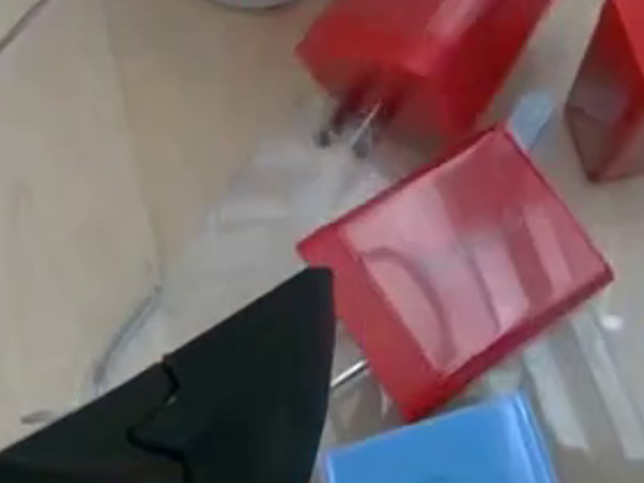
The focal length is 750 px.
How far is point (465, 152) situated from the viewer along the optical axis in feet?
0.546

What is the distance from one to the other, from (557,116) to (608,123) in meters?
0.034

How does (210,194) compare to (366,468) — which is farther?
(210,194)

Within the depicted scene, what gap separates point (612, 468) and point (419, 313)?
63mm

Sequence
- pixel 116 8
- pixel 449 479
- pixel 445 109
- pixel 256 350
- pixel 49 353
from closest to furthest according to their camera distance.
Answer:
1. pixel 256 350
2. pixel 449 479
3. pixel 445 109
4. pixel 49 353
5. pixel 116 8

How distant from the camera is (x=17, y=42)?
226 millimetres

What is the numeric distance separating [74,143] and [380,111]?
8.4cm

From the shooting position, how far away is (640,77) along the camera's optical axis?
14.1cm

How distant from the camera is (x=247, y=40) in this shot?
8.55 inches

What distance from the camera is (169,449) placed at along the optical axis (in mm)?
62

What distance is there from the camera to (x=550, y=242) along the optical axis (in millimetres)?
159

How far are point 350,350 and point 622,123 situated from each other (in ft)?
0.277

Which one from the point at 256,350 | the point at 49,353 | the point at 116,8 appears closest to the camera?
the point at 256,350

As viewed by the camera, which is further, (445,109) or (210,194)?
(210,194)

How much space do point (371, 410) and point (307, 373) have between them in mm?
97

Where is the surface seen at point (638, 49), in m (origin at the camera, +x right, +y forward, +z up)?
(0.063, 0.140, 0.038)

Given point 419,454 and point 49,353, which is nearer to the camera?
point 419,454

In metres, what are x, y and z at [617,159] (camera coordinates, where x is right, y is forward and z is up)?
(0.073, 0.176, 0.020)

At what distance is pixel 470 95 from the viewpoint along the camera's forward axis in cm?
17.7

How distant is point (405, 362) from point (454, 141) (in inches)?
2.28

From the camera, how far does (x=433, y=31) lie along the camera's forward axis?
17.5 centimetres

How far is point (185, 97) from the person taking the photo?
0.704ft

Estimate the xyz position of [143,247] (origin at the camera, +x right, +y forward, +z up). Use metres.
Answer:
(-0.045, 0.204, -0.001)
